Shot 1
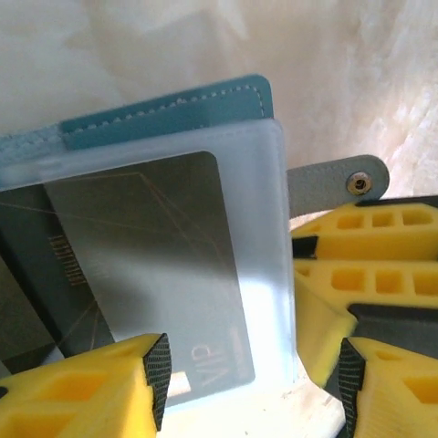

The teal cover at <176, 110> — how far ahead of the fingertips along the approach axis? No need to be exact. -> 26 mm
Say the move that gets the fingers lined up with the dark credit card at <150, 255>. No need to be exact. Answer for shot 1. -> Left by 26 mm, up by 25 mm
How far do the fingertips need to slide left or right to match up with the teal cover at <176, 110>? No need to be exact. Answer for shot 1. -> Left by 21 mm
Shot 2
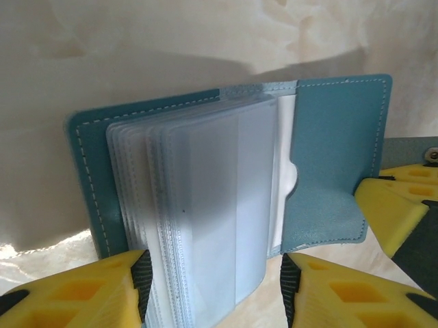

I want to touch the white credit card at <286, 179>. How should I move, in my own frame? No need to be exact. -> Right by 37 mm, up by 3 mm, forward by 57 mm
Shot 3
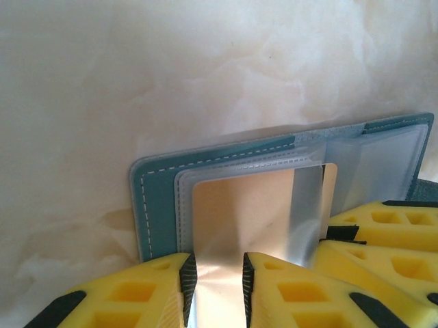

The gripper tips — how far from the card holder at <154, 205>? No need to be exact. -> 32 mm
